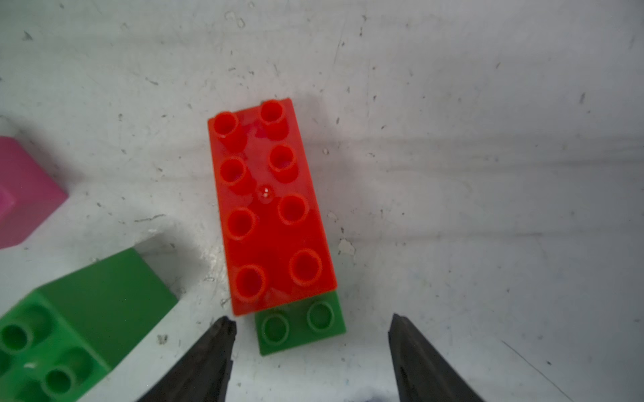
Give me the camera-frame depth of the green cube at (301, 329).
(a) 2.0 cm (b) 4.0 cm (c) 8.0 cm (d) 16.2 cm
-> (c)
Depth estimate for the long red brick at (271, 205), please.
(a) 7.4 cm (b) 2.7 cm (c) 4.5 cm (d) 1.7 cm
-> (a)
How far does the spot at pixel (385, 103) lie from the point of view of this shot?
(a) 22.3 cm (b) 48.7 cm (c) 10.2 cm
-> (c)
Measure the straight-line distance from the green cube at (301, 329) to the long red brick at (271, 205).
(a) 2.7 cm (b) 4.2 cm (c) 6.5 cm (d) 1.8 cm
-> (b)
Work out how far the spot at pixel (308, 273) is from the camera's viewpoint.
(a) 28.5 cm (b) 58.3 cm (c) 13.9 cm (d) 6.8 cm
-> (d)
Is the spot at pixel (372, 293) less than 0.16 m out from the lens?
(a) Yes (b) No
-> (a)
